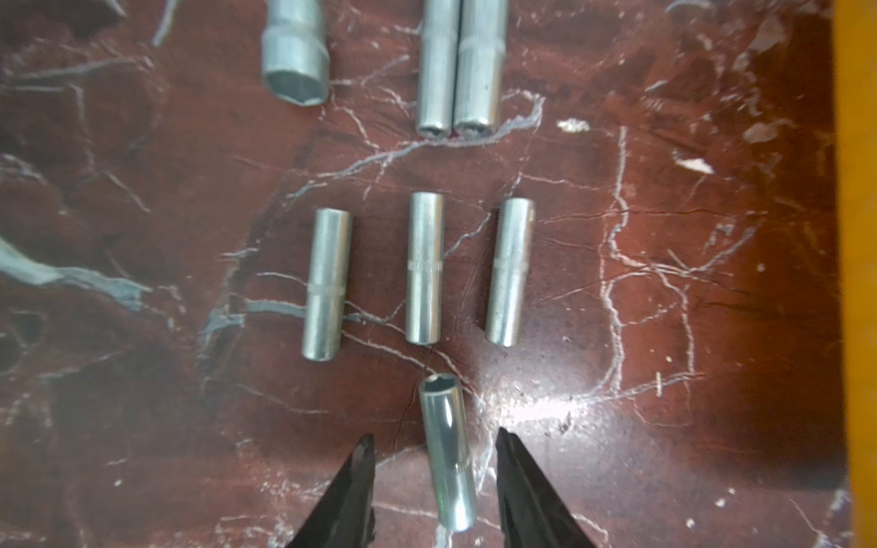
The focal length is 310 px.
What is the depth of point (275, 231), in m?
0.104
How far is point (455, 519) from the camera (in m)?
0.106
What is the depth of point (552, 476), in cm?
12.2
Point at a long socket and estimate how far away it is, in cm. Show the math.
Location: (330, 248)
Endpoints: (319, 361), (335, 209)
Size in the image = sqrt((335 - 319)**2 + (361 - 209)**2) = 153 px
Actual size ~ 4.5 cm
Distance from the camera = focal length * actual size / size in the image = 310 * 4.5 / 153 = 9.1 cm
